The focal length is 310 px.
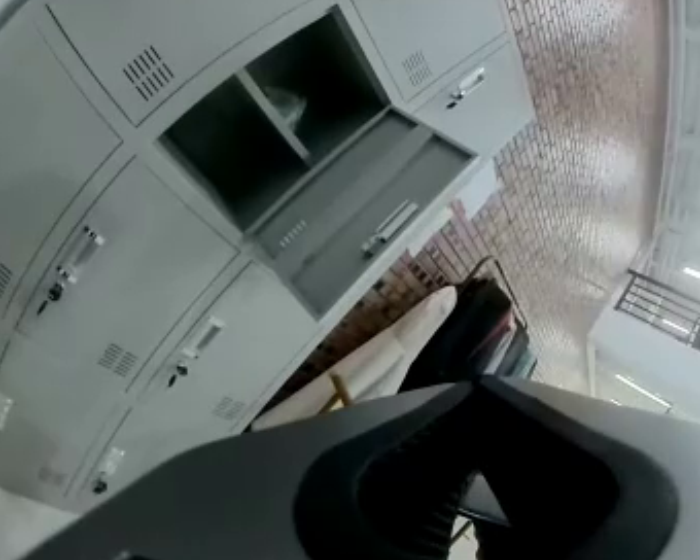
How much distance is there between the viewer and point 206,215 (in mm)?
614

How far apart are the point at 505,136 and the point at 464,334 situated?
0.842 metres

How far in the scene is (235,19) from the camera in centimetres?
45.8

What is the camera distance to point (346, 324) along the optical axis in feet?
4.771

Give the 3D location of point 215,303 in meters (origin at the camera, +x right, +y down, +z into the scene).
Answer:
(-0.289, 0.053, 0.702)

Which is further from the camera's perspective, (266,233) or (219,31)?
(266,233)

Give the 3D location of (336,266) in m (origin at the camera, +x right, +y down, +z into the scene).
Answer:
(-0.024, -0.023, 0.570)

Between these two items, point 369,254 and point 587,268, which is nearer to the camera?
point 369,254

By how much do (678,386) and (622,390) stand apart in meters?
1.137

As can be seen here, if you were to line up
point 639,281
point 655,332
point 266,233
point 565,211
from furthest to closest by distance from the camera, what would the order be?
1. point 639,281
2. point 655,332
3. point 565,211
4. point 266,233

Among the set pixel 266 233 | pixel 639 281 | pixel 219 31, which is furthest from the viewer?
pixel 639 281

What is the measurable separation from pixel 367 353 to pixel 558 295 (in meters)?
2.292

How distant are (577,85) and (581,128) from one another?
1.141 ft

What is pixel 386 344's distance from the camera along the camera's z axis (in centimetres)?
125.0

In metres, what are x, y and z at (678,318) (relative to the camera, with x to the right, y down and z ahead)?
(4.638, 0.800, 2.883)

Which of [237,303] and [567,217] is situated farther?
[567,217]

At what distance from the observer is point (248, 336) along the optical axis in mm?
775

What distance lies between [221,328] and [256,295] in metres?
0.108

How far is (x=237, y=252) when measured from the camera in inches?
26.53

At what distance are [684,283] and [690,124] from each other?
2.844m

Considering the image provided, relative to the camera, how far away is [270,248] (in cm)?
64.3

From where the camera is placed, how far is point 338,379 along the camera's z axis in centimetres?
92.4

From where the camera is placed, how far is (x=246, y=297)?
72.9 centimetres
